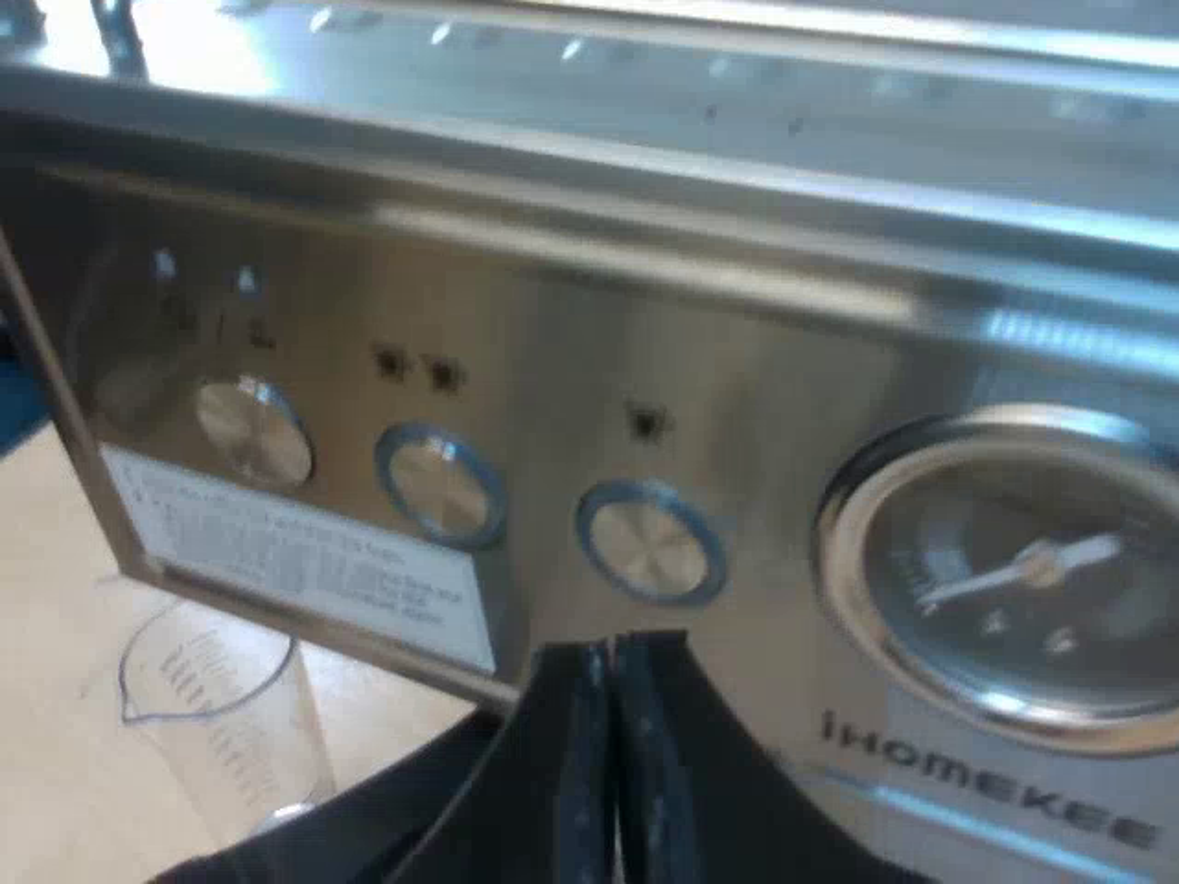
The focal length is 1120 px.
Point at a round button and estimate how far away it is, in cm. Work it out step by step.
Location: (649, 546)
Edges: (589, 491), (710, 597)
Span in pixels = sqrt((710 - 589)**2 + (597 - 491)**2) = 161 px
Actual span ~ 2.0 cm
Depth = focal length * actual span / span in pixels = 1120 * 2.0 / 161 = 13.9 cm
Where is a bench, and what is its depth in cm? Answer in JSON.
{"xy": [56, 553], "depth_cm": 54.0}
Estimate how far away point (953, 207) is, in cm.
10.0
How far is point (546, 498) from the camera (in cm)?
14.2
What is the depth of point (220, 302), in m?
0.147
